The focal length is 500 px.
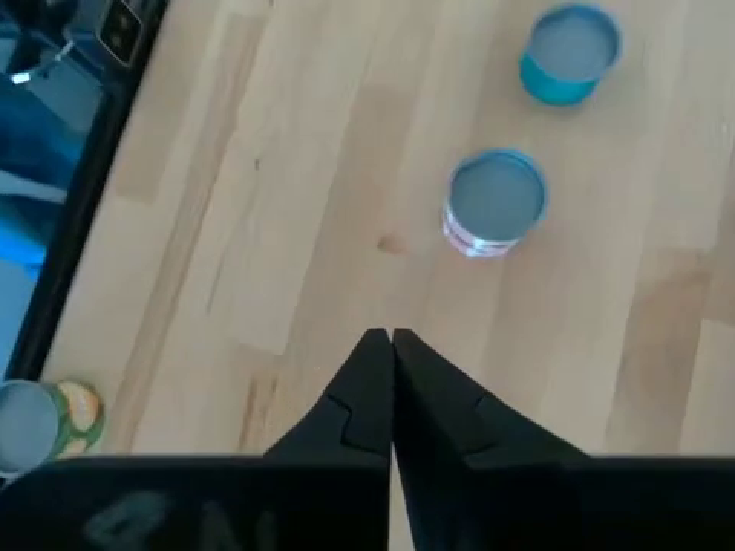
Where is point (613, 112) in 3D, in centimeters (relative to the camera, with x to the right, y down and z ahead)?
(18.8, -12.5, 39.4)

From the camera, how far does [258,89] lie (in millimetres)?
413

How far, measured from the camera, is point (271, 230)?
0.39 meters

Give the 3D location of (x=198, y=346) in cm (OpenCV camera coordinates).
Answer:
(-13.3, 5.6, 38.2)

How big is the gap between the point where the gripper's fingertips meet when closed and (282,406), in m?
0.28

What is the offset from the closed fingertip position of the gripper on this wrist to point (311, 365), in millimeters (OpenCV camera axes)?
(-46, 49, 266)

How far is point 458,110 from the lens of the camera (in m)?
0.40

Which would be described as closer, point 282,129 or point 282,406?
point 282,406

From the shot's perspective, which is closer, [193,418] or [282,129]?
[193,418]

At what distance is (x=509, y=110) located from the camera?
0.40 meters

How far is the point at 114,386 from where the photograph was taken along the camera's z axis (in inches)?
14.97

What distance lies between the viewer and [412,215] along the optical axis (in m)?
0.39

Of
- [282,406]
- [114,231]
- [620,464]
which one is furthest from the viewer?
[114,231]

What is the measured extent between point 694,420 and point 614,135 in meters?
0.21

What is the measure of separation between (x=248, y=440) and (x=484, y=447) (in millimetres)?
340

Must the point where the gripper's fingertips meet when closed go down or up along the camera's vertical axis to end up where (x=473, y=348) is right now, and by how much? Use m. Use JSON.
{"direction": "down", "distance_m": 0.035}

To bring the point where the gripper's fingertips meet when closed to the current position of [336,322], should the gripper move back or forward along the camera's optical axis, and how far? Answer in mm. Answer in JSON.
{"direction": "forward", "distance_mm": 270}

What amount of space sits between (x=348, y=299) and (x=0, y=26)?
135.6cm

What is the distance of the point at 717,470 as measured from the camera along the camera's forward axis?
37mm

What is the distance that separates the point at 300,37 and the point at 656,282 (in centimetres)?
33.9

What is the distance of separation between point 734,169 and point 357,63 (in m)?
0.30

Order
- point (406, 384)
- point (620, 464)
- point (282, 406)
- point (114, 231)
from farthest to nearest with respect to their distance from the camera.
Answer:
point (114, 231) → point (282, 406) → point (406, 384) → point (620, 464)

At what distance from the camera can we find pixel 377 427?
6.5cm

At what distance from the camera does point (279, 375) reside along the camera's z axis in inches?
14.76

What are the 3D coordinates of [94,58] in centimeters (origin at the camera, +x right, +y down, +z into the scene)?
(-22.2, -17.6, 38.8)

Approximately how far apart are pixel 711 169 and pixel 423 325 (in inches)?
9.55
